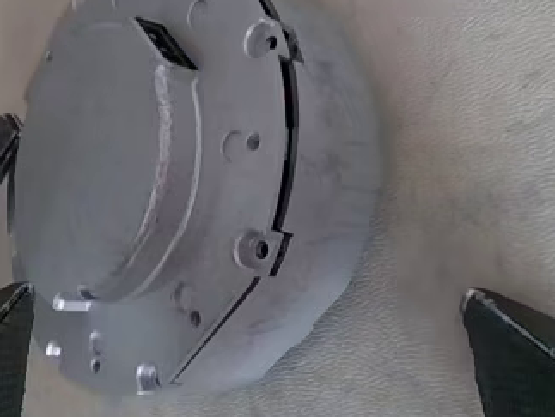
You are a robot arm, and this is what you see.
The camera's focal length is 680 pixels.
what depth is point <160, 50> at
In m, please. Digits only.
0.115
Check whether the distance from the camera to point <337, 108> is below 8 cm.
No.
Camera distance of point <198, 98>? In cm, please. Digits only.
11.3
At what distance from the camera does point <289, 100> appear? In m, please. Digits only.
0.104
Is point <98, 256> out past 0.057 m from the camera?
Yes.
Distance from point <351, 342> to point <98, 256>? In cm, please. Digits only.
5.0
